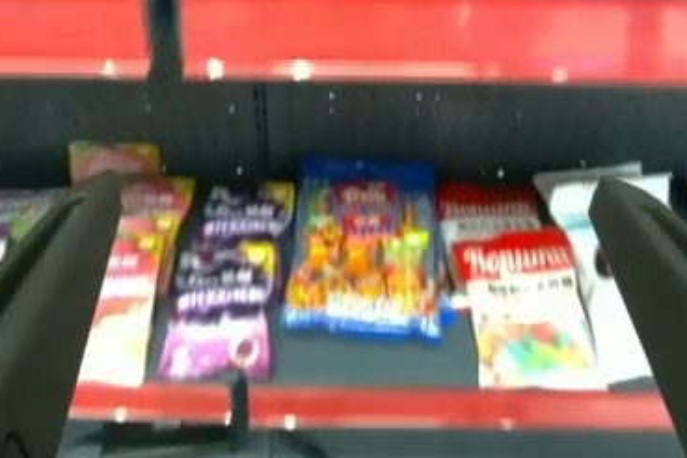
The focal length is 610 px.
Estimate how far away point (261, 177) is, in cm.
75.4
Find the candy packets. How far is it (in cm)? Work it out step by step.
Location: (362, 250)
Endpoints: (295, 242), (436, 254)
Size in the image = √((436 − 295)² + (254 − 242)²) = 142 px
Real size ≈ 15.0 cm
Distance from the camera = focal length × real size / size in the image = 610 × 15.0 / 142 = 64.4 cm
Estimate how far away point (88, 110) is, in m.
0.70
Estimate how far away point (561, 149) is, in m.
0.72
